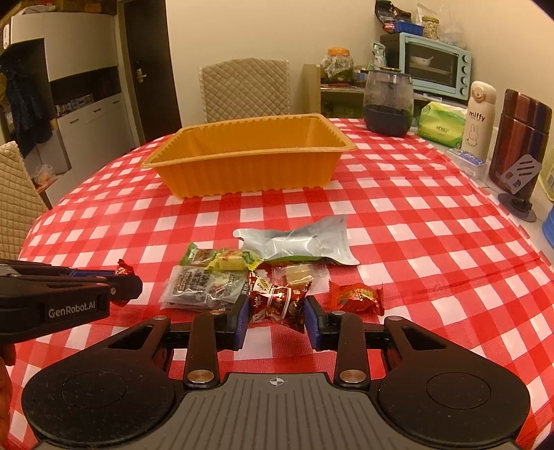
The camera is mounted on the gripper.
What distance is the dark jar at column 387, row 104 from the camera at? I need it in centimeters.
Approximately 50.0 cm.
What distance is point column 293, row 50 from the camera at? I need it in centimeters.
Approximately 114.5 cm.
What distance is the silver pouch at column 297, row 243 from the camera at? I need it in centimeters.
Approximately 23.1 cm.
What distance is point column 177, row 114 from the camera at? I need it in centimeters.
Approximately 275.7 cm.
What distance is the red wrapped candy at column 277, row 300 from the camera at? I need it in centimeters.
Approximately 13.8 cm.
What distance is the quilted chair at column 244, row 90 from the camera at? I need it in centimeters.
Approximately 109.6 cm.
